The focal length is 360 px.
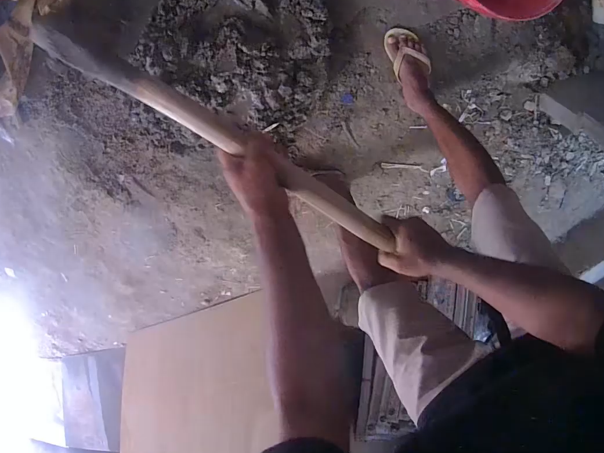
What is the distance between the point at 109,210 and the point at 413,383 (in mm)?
1080

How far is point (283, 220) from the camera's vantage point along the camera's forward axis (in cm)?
44.7

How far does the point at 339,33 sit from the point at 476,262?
2.248 ft

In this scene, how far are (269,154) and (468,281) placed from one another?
1.049 ft

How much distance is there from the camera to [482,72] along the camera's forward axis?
0.91 m

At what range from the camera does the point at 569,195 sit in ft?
4.18

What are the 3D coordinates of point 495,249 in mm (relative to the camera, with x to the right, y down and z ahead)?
(369, 54, 614)

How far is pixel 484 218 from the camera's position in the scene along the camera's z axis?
642 millimetres

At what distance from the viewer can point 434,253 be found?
49.1cm

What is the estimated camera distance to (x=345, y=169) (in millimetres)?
1100

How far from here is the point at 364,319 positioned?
785 mm

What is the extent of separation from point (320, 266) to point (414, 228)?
0.87 metres

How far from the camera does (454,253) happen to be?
47.3cm

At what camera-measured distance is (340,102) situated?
96.8 cm

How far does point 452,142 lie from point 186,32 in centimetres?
69.3

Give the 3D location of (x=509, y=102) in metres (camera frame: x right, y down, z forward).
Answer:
(0.694, -0.388, 0.987)

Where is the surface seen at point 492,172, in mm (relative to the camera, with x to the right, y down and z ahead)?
(425, -109, 709)
